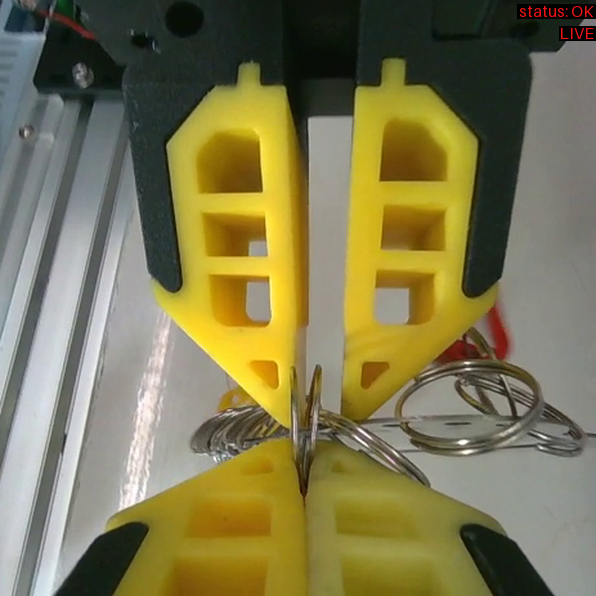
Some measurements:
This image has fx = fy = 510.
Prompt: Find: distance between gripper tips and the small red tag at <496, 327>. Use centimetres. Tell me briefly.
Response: 19.6 cm in a straight line.

